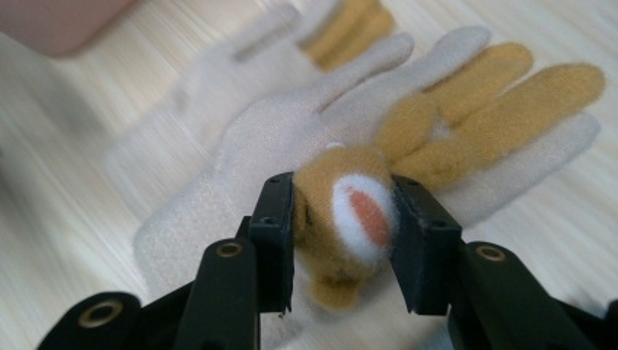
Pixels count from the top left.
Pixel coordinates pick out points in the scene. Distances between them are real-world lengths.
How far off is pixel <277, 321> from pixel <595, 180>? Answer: 204 mm
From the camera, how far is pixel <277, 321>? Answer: 95 mm
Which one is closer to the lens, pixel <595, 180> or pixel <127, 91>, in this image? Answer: pixel <595, 180>
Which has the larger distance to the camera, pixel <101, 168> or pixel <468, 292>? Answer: pixel <101, 168>
